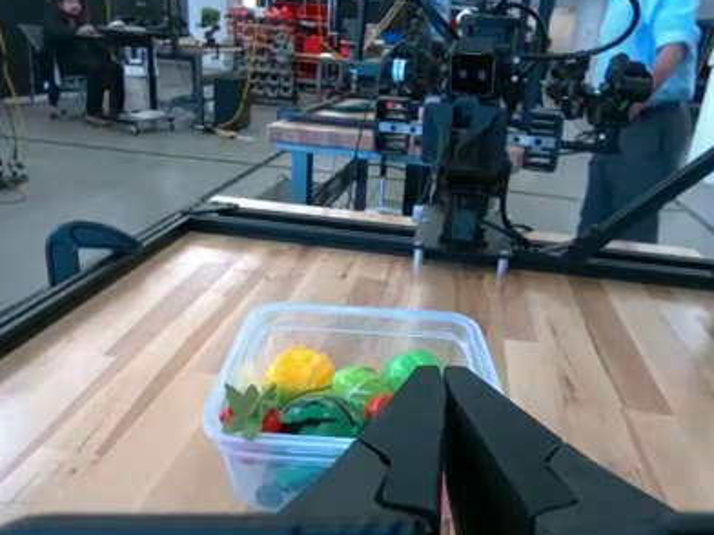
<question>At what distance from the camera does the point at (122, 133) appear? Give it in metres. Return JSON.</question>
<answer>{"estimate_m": 5.611}</answer>
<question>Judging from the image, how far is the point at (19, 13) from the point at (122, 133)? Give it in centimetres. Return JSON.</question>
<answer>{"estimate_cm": 121.0}</answer>
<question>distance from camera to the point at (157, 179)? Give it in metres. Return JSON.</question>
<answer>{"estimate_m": 4.222}</answer>
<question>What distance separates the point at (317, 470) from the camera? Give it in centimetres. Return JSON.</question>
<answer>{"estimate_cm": 30.1}</answer>
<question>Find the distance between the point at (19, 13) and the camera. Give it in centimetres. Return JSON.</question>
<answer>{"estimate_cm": 471.8}</answer>
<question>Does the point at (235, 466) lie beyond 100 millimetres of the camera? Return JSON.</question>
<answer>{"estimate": true}</answer>
